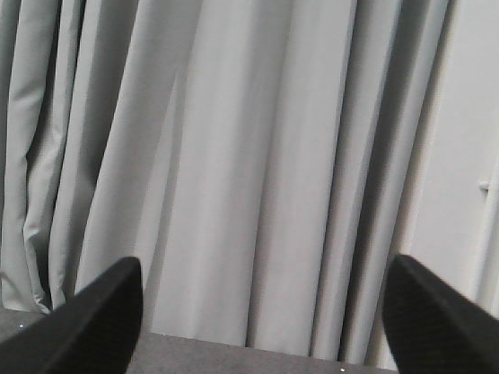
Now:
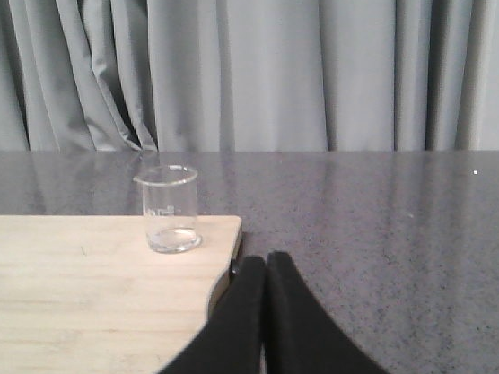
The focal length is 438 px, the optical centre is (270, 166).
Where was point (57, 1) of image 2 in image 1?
[6, 161]
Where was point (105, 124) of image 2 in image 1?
[20, 283]
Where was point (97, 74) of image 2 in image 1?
[26, 237]
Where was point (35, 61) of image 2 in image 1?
out of view
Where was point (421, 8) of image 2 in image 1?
[347, 233]
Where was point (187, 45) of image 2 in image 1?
[127, 220]
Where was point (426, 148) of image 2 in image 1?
[339, 358]
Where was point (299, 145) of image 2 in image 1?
[217, 337]
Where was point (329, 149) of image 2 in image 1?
[247, 343]
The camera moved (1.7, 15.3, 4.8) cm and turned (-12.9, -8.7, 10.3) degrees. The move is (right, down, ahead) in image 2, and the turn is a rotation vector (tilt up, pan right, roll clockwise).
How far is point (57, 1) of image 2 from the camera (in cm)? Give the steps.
Same point in image 1: (6, 161)
Lens distortion: small
Without the rotation = (6, 161) rotated by (12.9, 8.7, -10.3) degrees = (81, 104)
Disparity in y = 104 − 1 = 103 px
Pixels from centre = 104 − 166 = -62 px
Depth = (focal length × move down − pixels from centre × move ahead) ÷ disparity = (438 × 15.3 − (-62) × 4.8) ÷ 103 = (6701.4 − (-297.6)) ÷ 103 = 6999 ÷ 103 = 68.0 cm
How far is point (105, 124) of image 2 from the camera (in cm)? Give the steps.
Same point in image 1: (20, 283)
Lens distortion: small
Without the rotation = (20, 283) rotated by (12.9, 8.7, -10.3) degrees = (123, 210)
Disparity in y = 210 − 124 = 86 px
Pixels from centre = 210 − 166 = 44 px
Depth = (focal length × move down − pixels from centre × move ahead) ÷ disparity = (438 × 15.3 − 44 × 4.8) ÷ 86 = (6701.4 − 211.2) ÷ 86 = 6490.2 ÷ 86 = 75.5 cm
